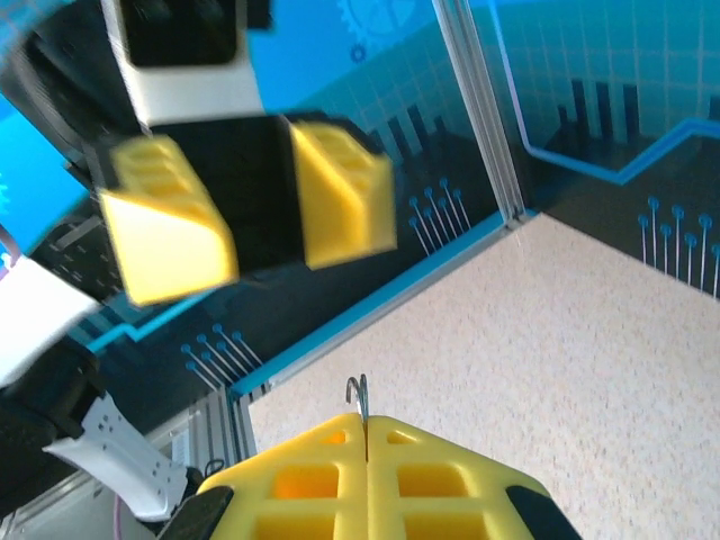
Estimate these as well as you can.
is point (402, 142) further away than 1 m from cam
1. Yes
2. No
2. No

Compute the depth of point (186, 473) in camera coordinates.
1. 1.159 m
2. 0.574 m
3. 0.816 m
2. 0.574 m

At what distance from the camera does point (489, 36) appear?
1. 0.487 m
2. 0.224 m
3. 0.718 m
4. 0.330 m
3. 0.718 m

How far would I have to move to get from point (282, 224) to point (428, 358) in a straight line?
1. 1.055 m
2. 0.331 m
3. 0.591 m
3. 0.591 m

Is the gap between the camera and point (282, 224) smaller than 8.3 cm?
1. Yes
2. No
2. No

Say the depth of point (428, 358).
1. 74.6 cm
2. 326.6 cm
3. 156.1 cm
1. 74.6 cm

